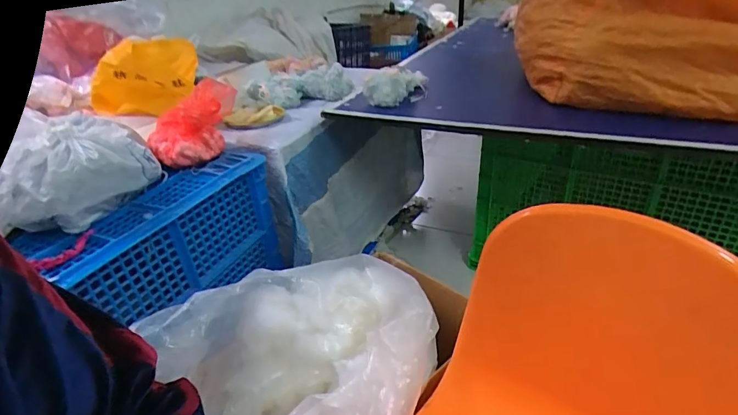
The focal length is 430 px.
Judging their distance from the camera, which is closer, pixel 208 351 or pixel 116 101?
pixel 208 351

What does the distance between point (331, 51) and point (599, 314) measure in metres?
1.29

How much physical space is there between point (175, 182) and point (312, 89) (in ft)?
1.41

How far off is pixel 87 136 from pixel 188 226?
0.607ft

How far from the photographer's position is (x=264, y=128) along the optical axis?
0.86 m

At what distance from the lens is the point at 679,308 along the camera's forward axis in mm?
430

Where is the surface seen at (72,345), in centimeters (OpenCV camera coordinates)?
(-19.7, 9.2, 28.5)

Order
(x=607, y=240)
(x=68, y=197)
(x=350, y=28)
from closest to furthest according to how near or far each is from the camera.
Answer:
(x=607, y=240)
(x=68, y=197)
(x=350, y=28)

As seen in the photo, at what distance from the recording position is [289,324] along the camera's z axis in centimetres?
65.6

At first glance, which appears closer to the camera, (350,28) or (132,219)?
(132,219)

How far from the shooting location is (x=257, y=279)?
63.3 cm

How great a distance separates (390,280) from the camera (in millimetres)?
725

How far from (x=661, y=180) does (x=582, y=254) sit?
0.58 metres

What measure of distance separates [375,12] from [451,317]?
3.808 feet

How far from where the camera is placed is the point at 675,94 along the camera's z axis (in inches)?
29.40

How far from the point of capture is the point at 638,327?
1.524 ft

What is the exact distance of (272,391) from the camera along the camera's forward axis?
2.084 feet

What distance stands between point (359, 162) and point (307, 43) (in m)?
0.68

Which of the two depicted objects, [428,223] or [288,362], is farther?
[428,223]

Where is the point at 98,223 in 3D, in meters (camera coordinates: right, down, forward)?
(-0.388, 0.023, 0.616)

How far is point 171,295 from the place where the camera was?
0.67 meters

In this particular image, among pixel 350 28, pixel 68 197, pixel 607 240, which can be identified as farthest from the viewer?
pixel 350 28

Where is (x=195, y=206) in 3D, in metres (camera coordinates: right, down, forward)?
(-0.272, -0.002, 0.670)
